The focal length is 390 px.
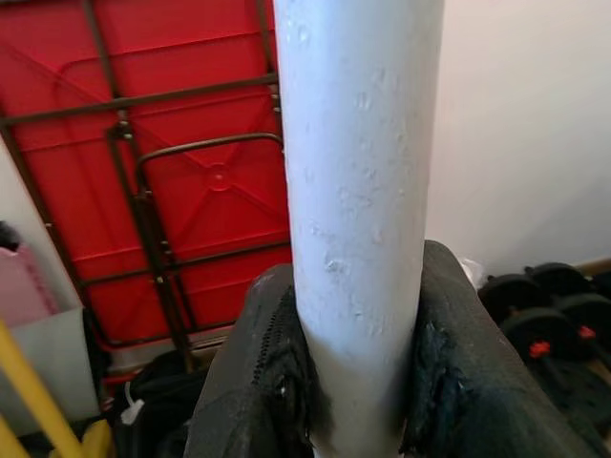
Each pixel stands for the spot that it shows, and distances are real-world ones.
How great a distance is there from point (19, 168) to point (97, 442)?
0.688m

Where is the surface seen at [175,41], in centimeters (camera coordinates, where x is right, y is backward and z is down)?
(-28.0, -80.8, -38.6)

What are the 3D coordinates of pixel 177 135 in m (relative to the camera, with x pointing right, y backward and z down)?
(-0.299, -0.876, -0.203)

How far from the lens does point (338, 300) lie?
6.1 cm

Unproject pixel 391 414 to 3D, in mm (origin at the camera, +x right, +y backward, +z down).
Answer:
(15, -69, 35)

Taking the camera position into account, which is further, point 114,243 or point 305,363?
point 114,243

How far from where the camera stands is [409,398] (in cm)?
6.9

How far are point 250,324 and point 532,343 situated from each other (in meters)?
1.087

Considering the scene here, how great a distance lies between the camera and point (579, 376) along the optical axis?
902mm

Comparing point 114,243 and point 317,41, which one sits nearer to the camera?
point 317,41

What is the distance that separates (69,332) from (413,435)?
3.317 feet

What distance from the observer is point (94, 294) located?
38.57 inches

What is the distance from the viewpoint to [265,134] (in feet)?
2.863

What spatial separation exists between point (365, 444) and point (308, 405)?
0.015 meters

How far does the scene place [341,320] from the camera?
0.203 feet

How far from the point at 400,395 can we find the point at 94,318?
1.120m

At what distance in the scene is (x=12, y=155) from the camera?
826mm

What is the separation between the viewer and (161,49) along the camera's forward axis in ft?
2.668

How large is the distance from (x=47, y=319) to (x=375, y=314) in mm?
1076

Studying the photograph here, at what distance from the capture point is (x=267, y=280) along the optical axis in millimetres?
78
